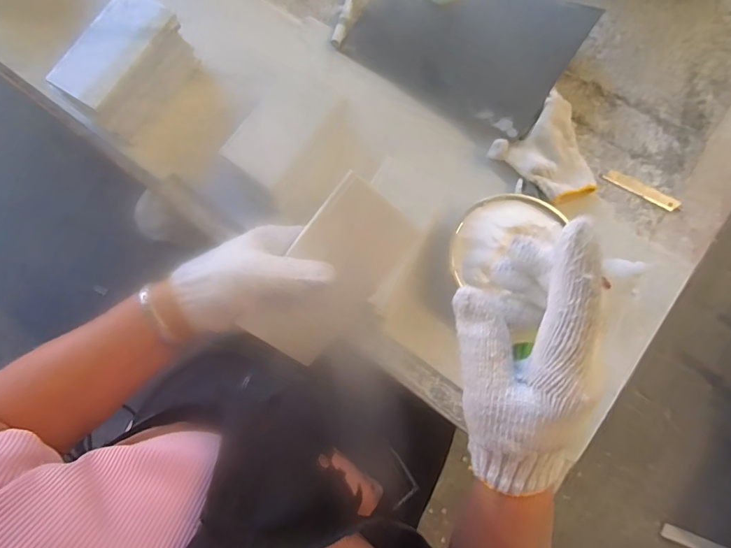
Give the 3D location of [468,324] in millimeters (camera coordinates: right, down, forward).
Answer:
(56, 28, 239)

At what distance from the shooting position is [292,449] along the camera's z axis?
0.283 meters

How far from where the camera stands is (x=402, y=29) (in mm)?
579

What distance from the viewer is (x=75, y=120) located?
1.850 ft

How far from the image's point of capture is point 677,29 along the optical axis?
630mm

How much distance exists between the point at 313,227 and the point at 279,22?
1.460ft

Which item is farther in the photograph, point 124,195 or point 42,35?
point 124,195

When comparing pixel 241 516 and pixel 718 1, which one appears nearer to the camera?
pixel 241 516

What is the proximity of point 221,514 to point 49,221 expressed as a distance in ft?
5.593

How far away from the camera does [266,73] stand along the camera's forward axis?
22.74 inches

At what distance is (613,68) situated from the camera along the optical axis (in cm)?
61.3

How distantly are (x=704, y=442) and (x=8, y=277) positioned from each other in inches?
87.62

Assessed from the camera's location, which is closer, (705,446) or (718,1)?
(718,1)

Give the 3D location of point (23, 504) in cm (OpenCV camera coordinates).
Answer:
(-15.7, 10.6, 17.6)

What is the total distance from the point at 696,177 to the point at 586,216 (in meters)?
0.189

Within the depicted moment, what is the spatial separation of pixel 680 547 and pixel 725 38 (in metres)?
1.326

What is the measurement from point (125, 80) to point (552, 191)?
53.2 centimetres

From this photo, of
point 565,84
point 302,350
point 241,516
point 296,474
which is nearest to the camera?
point 241,516

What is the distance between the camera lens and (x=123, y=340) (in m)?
0.308

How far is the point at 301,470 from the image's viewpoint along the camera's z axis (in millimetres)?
275

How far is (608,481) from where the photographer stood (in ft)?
4.092

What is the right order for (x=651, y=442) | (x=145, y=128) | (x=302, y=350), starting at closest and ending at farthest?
(x=302, y=350) < (x=145, y=128) < (x=651, y=442)

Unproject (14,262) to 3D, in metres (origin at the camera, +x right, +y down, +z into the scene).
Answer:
(-1.257, -0.041, 1.366)
